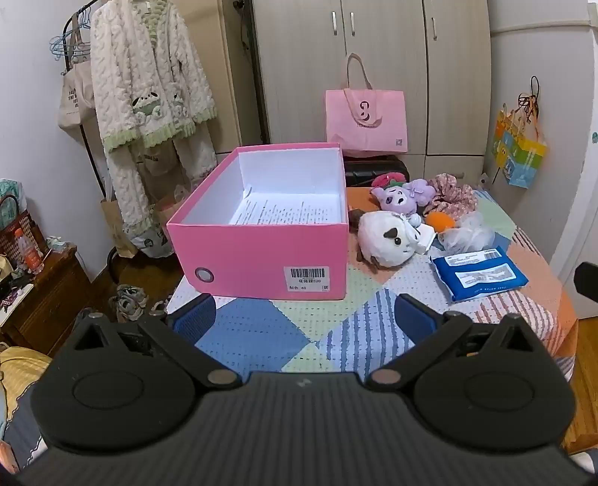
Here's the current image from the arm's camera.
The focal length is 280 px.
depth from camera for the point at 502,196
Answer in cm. Estimated at 101.7 centimetres.
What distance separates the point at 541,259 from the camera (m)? Looks like 0.327 metres.
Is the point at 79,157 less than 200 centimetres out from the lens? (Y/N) Y
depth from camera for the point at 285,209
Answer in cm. Depth: 50.9 centimetres.
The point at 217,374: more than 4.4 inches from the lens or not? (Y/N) N
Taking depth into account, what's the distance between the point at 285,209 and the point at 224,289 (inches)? ~8.6 inches
